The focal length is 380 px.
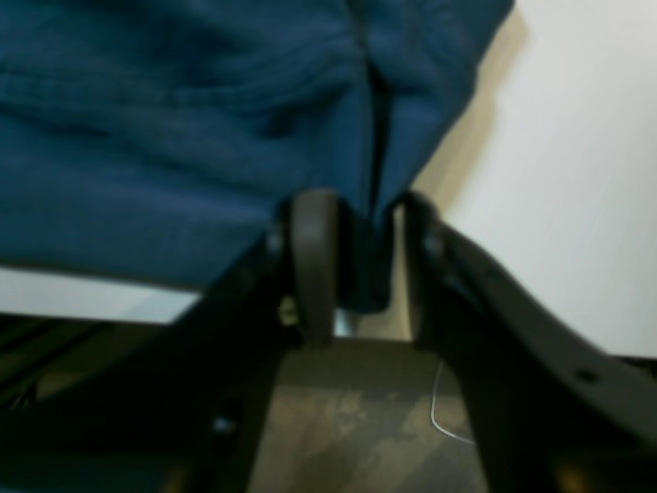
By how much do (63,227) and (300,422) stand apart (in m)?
0.974

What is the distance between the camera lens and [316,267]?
3.42 inches

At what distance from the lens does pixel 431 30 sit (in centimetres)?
9.7

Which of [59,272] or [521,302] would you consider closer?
[521,302]

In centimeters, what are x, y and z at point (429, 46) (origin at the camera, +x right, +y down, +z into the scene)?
(2.7, -5.3, 9.7)

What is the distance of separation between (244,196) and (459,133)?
0.068 meters

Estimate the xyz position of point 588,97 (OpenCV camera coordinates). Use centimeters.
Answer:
(8.1, -4.6, 10.8)

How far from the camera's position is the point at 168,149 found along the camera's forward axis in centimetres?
11.2

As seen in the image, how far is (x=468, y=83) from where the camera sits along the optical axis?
0.098 m

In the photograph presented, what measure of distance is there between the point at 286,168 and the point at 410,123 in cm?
3.7

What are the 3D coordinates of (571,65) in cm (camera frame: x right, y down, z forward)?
(7.4, -5.5, 10.7)

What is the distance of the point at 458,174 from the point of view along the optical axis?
4.54 inches

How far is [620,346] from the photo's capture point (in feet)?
0.401

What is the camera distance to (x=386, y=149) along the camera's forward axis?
101mm

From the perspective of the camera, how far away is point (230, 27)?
0.102 meters

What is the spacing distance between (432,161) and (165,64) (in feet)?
0.266

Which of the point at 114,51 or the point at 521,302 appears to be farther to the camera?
the point at 114,51

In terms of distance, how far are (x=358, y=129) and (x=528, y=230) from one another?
2.58 inches

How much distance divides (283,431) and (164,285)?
3.218 feet

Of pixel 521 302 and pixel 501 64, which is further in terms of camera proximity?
pixel 501 64

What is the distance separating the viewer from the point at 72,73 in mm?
109
